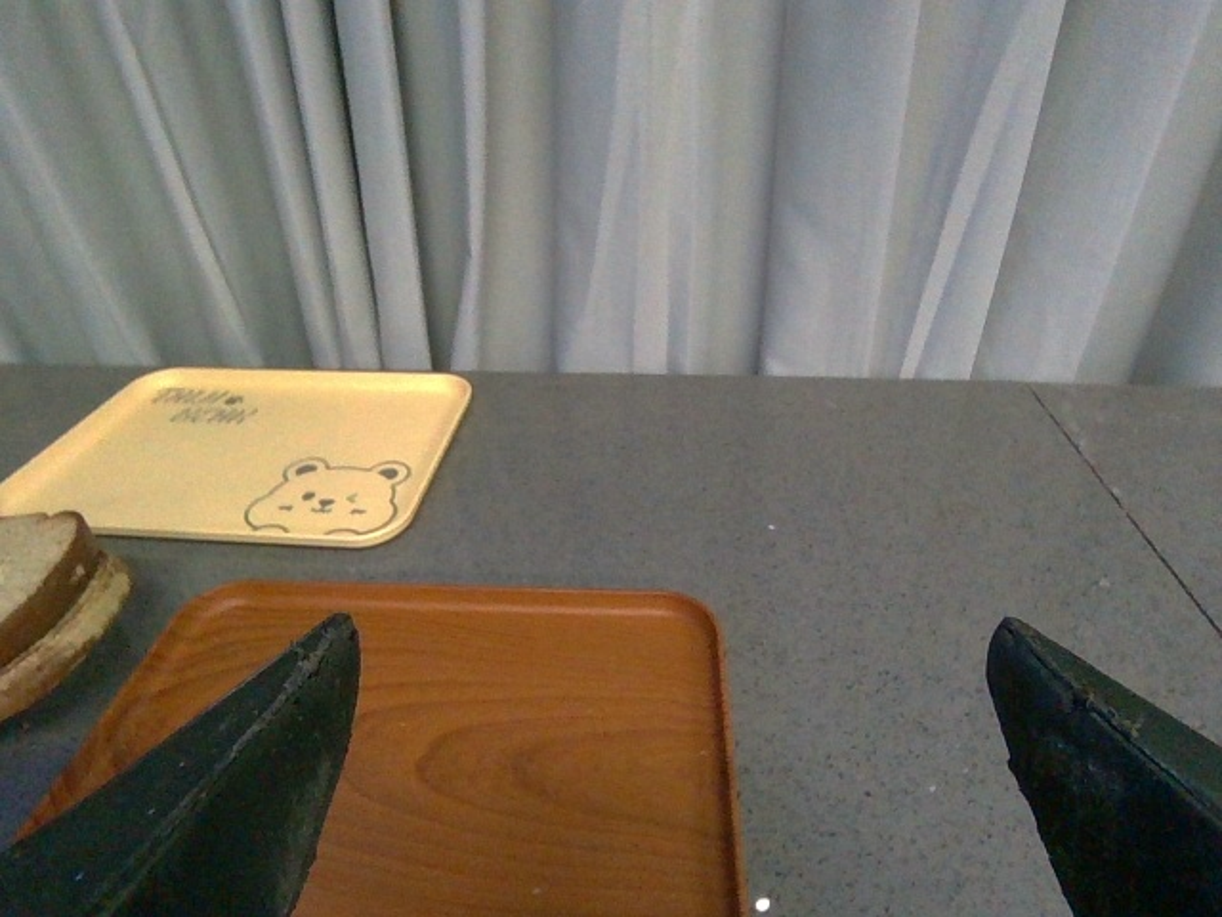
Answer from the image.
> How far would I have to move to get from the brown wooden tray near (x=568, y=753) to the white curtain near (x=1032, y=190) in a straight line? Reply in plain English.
The distance is about 53.5 cm.
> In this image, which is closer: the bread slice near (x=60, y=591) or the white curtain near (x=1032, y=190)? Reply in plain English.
The closer one is the bread slice.
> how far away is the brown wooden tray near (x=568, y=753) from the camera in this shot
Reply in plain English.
Maybe 36.5 cm.
